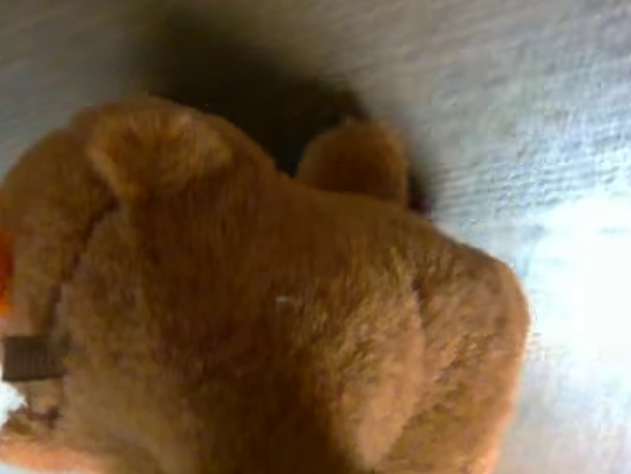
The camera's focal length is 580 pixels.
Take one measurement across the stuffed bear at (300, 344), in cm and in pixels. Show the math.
Real size ≈ 8.0 cm
Edge pixels: (9, 314), (520, 368)
Size in pixels = √((520 - 9)² + (368 - 314)²) = 514 px
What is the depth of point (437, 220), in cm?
14.9
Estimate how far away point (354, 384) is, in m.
0.074
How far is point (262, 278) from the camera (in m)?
0.075
